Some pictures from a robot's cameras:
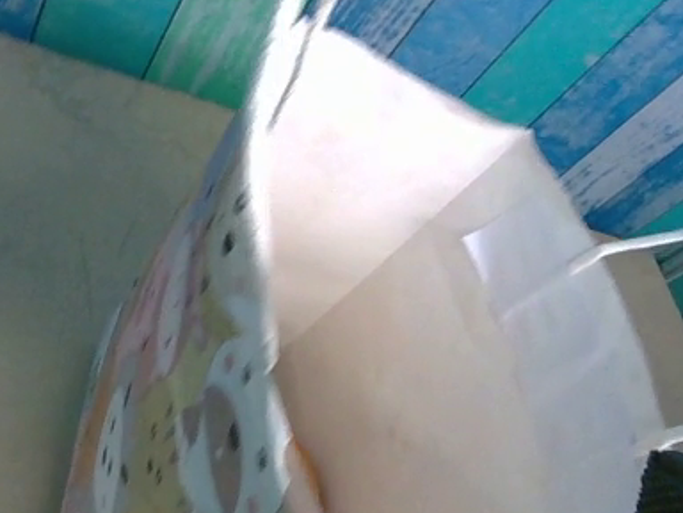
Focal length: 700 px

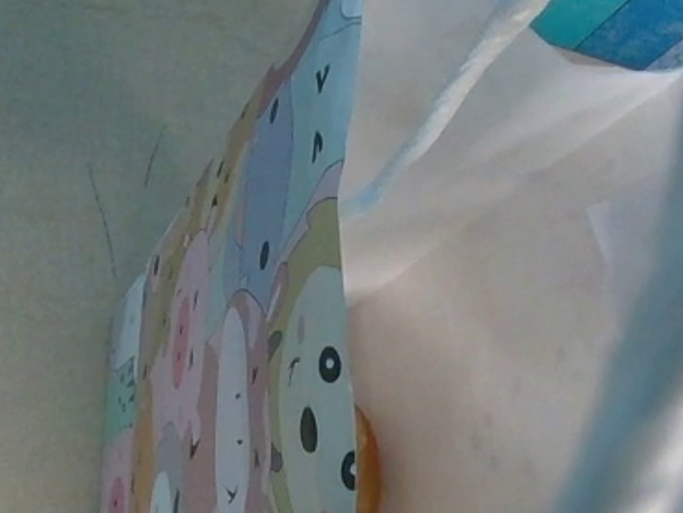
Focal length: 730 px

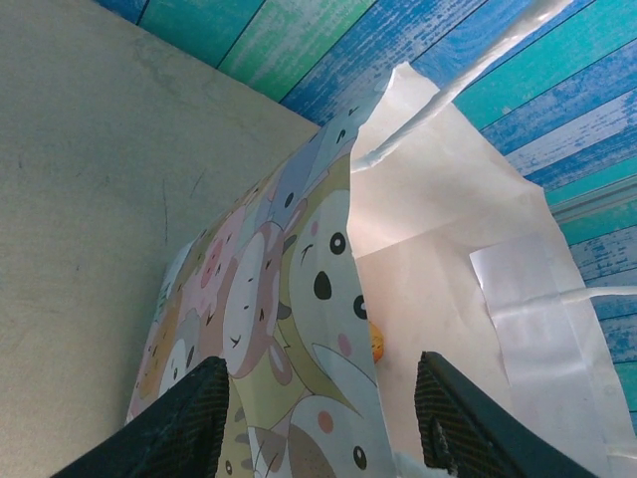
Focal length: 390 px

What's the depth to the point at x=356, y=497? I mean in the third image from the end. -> About 14 inches.
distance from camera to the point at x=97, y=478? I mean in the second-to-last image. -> Estimated at 13 inches.
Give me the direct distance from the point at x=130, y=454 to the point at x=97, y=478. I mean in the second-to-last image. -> It comes to 3 inches.
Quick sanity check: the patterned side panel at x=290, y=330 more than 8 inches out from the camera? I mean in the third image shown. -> No
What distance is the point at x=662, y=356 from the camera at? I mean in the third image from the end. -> That's 32 inches.
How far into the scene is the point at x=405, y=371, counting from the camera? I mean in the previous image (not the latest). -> Roughly 13 inches from the viewpoint.
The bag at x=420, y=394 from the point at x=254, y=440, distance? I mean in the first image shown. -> It comes to 7 inches.
